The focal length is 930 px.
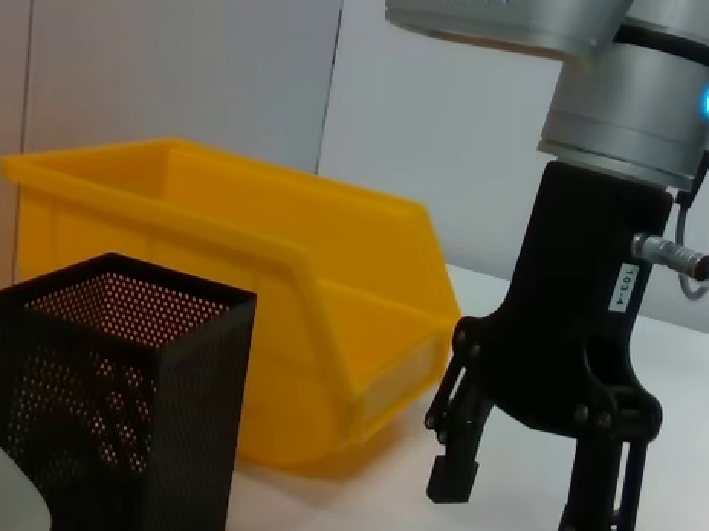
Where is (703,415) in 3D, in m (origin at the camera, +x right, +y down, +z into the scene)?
(0.229, 0.098, 0.612)

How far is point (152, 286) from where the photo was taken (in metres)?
0.393

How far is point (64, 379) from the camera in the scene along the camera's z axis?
1.085ft

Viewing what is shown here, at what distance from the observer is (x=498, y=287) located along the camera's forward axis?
0.809 m

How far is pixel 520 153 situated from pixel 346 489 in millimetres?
451

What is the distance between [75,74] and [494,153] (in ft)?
1.345

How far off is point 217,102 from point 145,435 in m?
0.413

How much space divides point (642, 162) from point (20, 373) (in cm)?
22.4

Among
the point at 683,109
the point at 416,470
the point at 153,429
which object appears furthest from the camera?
the point at 416,470

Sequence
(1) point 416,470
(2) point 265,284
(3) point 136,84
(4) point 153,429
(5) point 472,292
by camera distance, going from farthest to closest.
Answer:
(5) point 472,292 → (3) point 136,84 → (1) point 416,470 → (2) point 265,284 → (4) point 153,429

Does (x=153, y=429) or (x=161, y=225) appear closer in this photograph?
(x=153, y=429)

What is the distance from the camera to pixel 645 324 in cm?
77.5

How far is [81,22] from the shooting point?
0.538 metres

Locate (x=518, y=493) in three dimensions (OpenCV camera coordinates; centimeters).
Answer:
(8.4, 11.7, 48.1)

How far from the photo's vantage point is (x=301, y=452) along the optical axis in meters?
0.446

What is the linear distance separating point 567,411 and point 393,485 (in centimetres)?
18.5

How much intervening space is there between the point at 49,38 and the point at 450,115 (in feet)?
1.349

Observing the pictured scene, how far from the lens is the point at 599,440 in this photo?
0.981ft

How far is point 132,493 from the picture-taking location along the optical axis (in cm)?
33.3

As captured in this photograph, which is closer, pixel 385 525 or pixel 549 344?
pixel 549 344

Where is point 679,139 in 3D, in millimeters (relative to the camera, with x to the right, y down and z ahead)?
(99, -38, 281)

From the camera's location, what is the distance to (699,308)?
0.806 meters

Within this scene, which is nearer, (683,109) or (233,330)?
(683,109)
